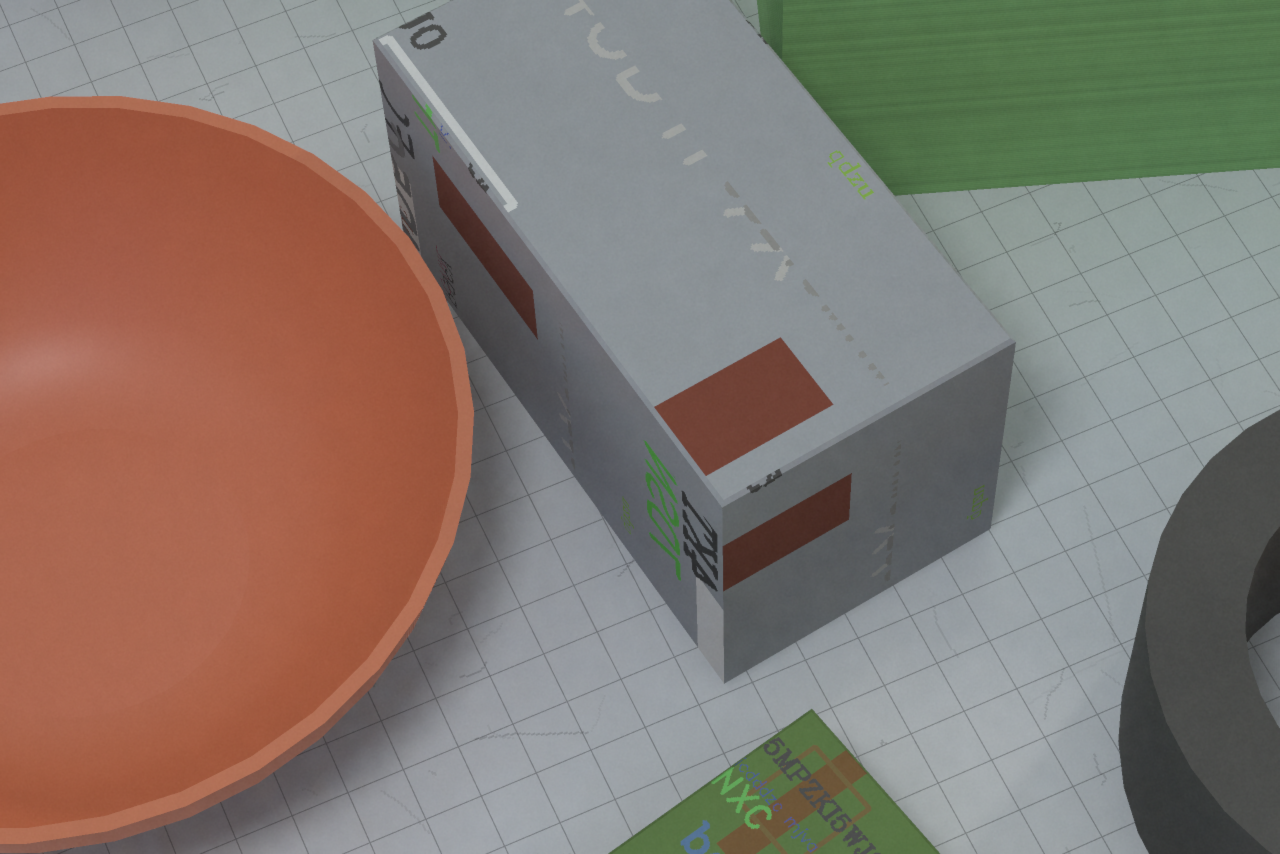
Say which is more distant from the camera: the spot at x=927, y=208 or the box at x=699, y=303. Of the spot at x=927, y=208 and the box at x=699, y=303, the more distant from the viewpoint is the spot at x=927, y=208.
Say which is more distant from the camera: the spot at x=679, y=519 or the spot at x=1166, y=172. Of the spot at x=679, y=519 and the spot at x=1166, y=172, the more distant from the viewpoint is the spot at x=1166, y=172.
How much distance lies between the spot at x=37, y=799 and the box at x=699, y=303, point to point? The estimated distance from the box at x=699, y=303 to the spot at x=37, y=799 is 15.7 centimetres.
what is distance of the spot at x=37, y=799 to the camera The photo places the spot at x=37, y=799 at a depth of 60.3 centimetres.
Kindly provide the distance between the spot at x=854, y=575 and the spot at x=927, y=208. The straight-line distance between the spot at x=854, y=575 and the spot at x=927, y=208 is 10.1 centimetres.
What is the true 3D distance from the spot at x=1166, y=172 to the spot at x=1239, y=87? The distance from the spot at x=1166, y=172 to the spot at x=1239, y=87 is 3.1 centimetres.
Give me the range from the camera to the spot at x=605, y=373. From the lens, the spot at x=605, y=373 is about 59.2 centimetres away.
Say the depth of the spot at x=854, y=575. Seen from the camera, the spot at x=854, y=575 lies at a depth of 62.2 centimetres.
